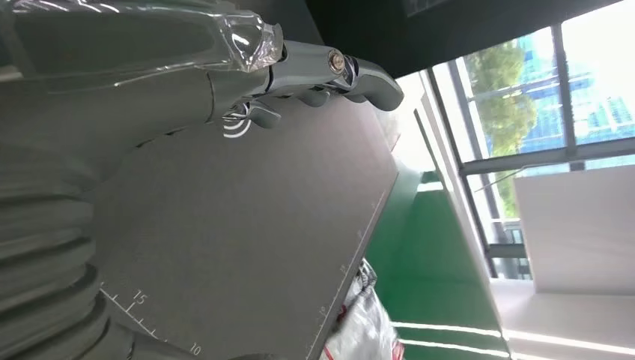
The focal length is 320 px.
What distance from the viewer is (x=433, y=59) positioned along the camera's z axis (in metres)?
0.266
